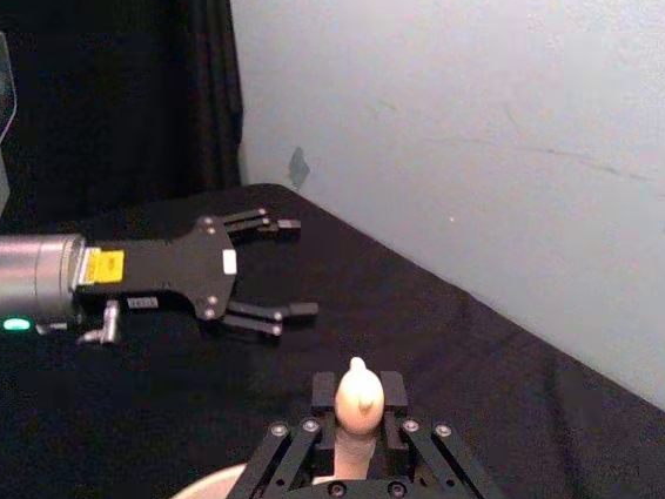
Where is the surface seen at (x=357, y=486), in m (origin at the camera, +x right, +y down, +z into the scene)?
(0.005, 0.051, 0.099)

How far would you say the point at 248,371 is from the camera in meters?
0.405

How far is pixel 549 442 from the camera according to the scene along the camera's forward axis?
34.0 cm

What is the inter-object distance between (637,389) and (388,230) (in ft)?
1.063

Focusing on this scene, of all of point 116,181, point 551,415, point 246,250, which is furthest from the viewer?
point 116,181

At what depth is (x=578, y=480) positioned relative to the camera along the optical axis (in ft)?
1.025

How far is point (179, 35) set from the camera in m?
0.815

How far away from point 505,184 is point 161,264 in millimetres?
322

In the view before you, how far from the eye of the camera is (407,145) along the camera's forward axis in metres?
0.542

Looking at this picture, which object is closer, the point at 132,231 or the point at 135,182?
the point at 132,231

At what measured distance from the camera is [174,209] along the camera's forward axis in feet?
2.407

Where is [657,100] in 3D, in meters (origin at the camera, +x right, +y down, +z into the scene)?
(0.230, -0.106, 0.321)

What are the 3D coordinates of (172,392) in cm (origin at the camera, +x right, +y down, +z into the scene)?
(-13.2, 11.8, 38.2)

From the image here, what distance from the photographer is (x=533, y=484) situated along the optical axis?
1.015 feet

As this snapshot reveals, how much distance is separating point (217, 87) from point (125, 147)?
202 mm

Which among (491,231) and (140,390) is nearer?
(140,390)

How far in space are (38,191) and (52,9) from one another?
0.961 ft

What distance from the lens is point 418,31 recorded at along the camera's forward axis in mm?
480

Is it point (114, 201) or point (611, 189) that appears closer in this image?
point (611, 189)

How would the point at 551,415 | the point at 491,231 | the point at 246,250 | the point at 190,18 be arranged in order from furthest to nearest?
the point at 190,18 > the point at 246,250 > the point at 491,231 > the point at 551,415

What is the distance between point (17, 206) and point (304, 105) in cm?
51.7

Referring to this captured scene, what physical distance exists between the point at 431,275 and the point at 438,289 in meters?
0.032

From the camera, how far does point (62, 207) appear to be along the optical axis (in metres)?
0.816
